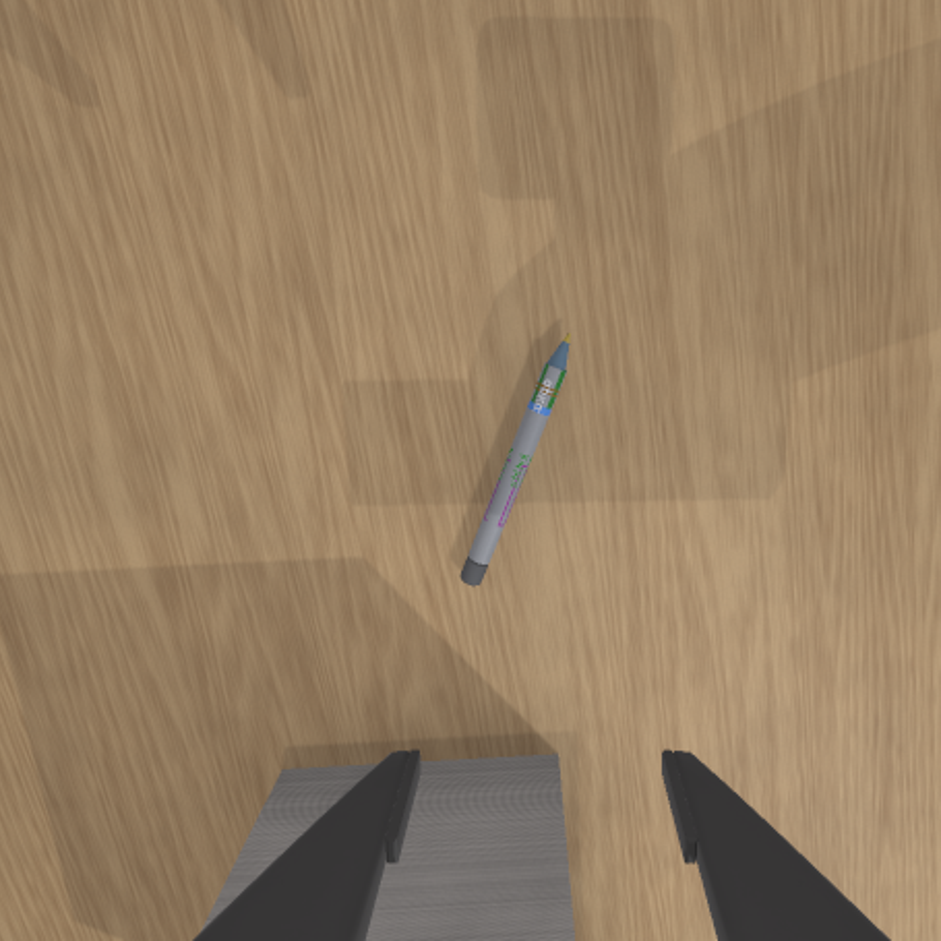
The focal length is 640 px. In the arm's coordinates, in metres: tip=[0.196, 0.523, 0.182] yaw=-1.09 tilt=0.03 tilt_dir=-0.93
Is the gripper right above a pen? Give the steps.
Pen: at (515, 464)
Where the gripper would land: (530, 536)
Offset right in the picture ≈ -0.005 m
Offset up in the picture ≈ 0.030 m
Picture right, in the arm's axes = (cos(yaw), sin(yaw)) = (cos(-1.09), sin(-1.09)) = (0.462, -0.887)
Picture up, in the arm's axes = (-sin(yaw), cos(yaw)) = (0.887, 0.462)
Move = offset right * picture right + offset up * picture up = -0.005 * (0.462, -0.887) + 0.030 * (0.887, 0.462) = (0.024, 0.018) m
Goal = tip + move = (0.196, 0.523) + (0.024, 0.018) = (0.220, 0.541) m
Distance to move = sqrt(0.024^2 + 0.018^2) = 0.030 m
Lined up (within 0.02 m)? 0.030 >= 0.02, so no
